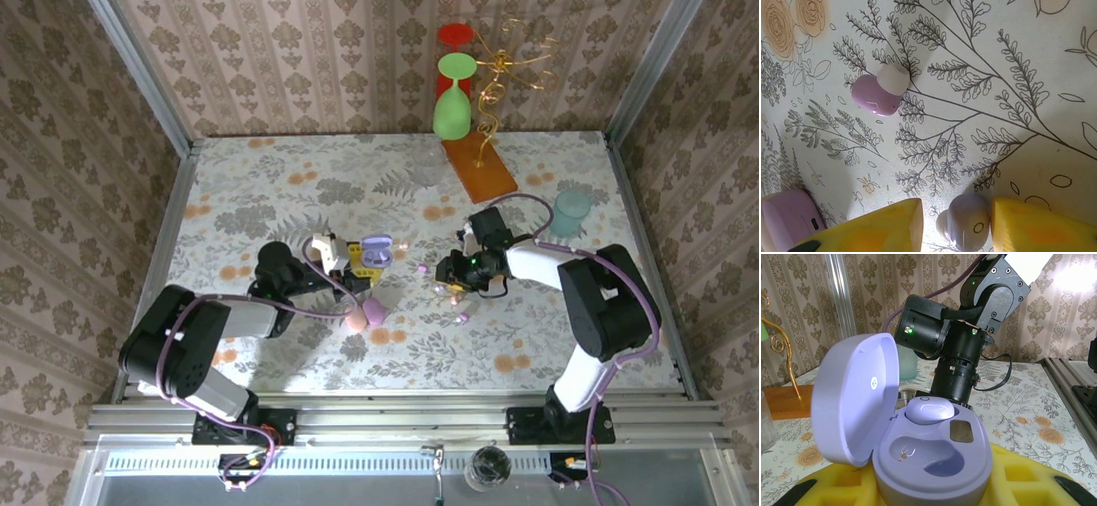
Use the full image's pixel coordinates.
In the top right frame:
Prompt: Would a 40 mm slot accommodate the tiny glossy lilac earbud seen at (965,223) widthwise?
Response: Yes.

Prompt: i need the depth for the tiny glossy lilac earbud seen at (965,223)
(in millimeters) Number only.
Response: 89

